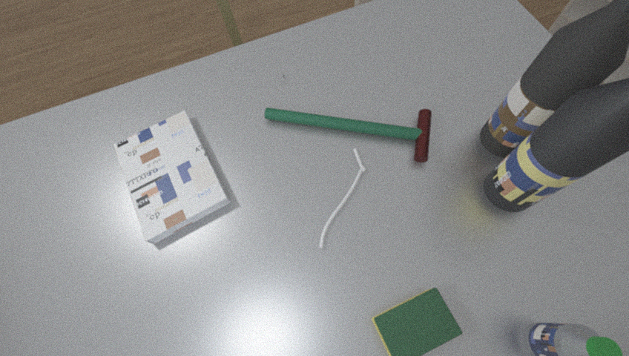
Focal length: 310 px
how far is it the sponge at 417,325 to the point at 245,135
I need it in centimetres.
They're about 47.8 cm apart.
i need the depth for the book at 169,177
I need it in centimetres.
About 61.1 cm.
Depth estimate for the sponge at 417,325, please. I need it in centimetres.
I'd estimate 46.6 cm.
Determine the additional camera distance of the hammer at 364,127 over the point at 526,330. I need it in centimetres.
by 14.6 cm
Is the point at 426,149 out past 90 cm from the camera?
nope
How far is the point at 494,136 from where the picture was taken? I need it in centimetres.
57.9 cm from the camera.
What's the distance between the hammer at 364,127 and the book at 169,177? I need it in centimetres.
Roughly 39.9 cm.
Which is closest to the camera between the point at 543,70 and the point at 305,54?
The point at 543,70 is closest.
